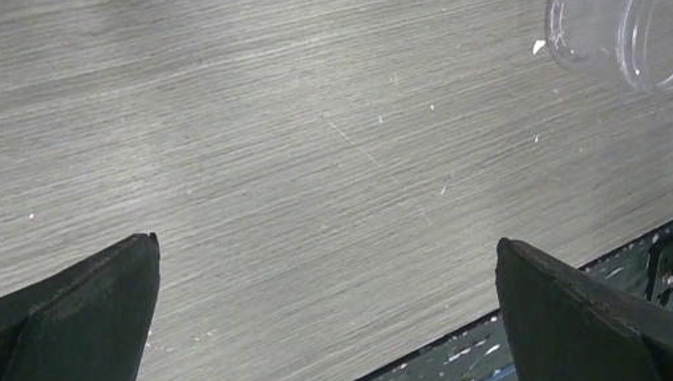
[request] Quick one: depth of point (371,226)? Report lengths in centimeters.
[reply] 33.8 centimeters from the camera.
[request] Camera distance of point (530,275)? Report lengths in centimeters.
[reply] 12.4 centimeters or so.
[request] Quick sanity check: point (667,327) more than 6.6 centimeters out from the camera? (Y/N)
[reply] Y
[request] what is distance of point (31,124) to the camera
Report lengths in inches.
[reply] About 9.0 inches.
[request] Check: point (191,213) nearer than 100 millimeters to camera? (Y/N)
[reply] N
